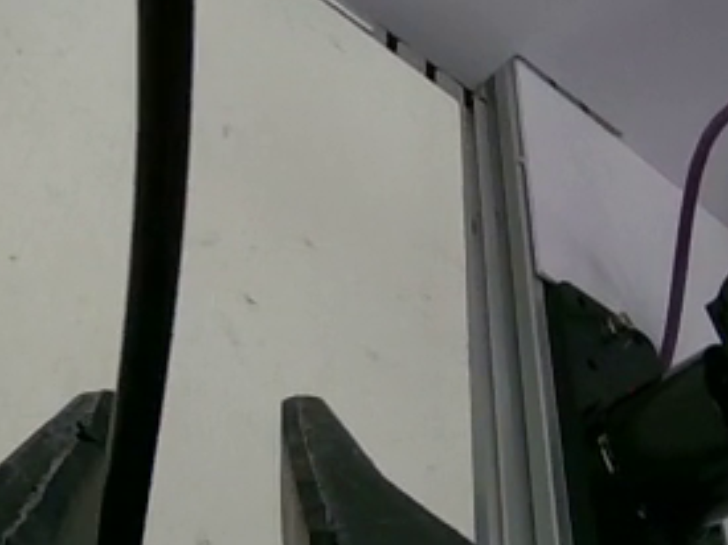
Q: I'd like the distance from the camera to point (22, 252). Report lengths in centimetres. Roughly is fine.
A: Somewhere near 30 centimetres.
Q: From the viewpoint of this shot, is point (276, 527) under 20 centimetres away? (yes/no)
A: no
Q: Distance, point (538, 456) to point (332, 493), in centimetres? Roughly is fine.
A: The distance is about 34 centimetres.
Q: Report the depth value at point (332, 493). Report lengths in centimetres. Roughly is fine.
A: Looks like 10 centimetres.
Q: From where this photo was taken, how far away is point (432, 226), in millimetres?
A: Depth: 479 millimetres.
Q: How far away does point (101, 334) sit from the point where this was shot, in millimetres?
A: It's roughly 306 millimetres from the lens.
